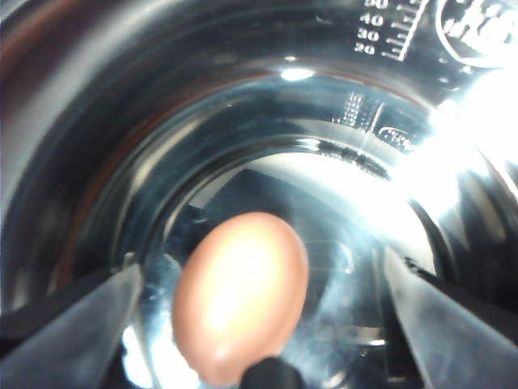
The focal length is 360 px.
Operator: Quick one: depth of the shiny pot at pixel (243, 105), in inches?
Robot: 5.6 in
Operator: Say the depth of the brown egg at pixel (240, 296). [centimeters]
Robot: 10.7 cm
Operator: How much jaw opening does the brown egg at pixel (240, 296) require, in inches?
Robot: 1.6 in
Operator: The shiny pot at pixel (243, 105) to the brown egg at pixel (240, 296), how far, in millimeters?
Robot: 73 mm
